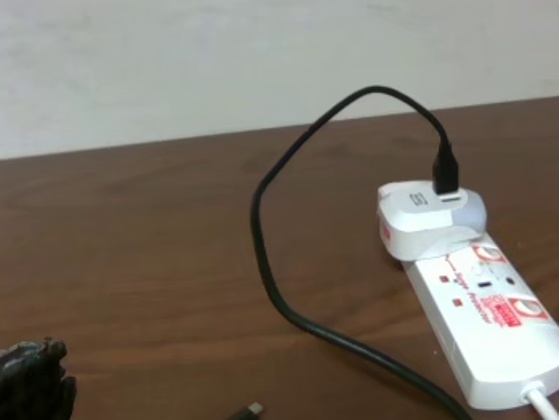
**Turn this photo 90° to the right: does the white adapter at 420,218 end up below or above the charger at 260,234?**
below

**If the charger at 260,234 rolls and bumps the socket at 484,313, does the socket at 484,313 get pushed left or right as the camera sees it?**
right

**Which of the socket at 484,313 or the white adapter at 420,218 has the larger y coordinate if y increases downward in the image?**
the socket

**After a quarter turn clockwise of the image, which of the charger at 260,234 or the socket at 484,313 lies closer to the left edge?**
the socket

